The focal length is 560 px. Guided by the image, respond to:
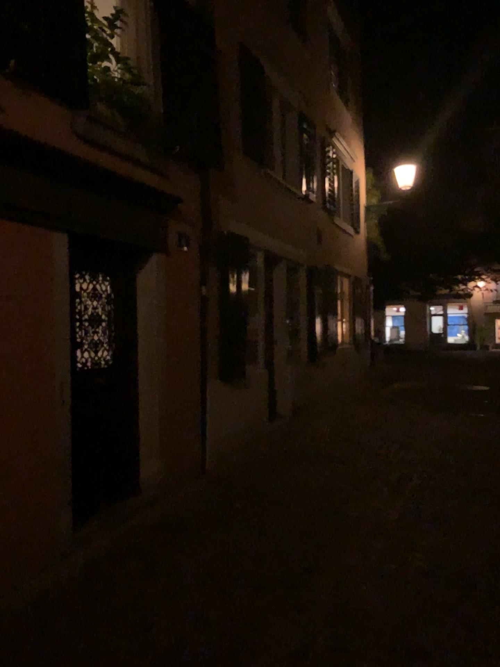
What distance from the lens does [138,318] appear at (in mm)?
4520

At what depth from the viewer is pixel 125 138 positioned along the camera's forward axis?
4113 millimetres

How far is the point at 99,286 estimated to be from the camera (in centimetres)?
419

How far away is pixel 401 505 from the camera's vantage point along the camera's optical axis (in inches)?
172

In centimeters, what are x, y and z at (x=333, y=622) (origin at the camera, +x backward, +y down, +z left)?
(-280, 148, -42)

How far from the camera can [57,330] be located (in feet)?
11.5

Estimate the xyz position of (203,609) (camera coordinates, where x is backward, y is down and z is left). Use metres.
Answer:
(-2.95, 1.49, 0.24)

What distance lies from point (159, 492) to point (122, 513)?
0.52 metres

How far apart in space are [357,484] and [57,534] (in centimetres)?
259

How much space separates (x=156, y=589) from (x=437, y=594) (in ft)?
5.08

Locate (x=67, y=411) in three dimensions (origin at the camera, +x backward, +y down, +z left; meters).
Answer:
(-3.58, 0.55, 1.16)

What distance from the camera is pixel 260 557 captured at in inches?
139

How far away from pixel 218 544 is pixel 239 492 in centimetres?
101

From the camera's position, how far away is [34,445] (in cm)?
330

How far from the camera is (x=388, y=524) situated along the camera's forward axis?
13.2 ft

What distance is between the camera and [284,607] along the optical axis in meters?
2.96
